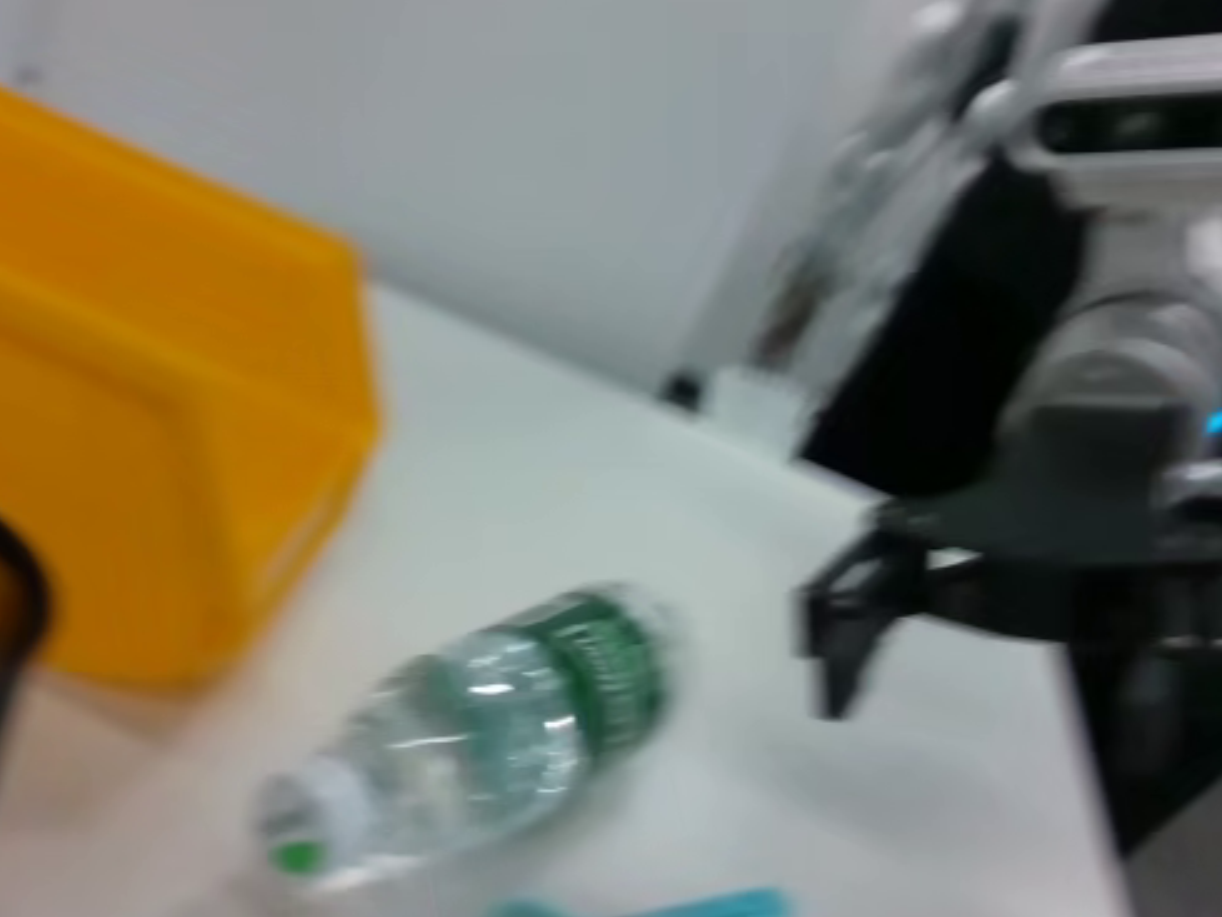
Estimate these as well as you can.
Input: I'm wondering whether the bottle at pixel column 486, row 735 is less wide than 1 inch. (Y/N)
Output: N.
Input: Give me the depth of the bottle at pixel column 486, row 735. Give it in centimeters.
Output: Around 43.6 centimeters.
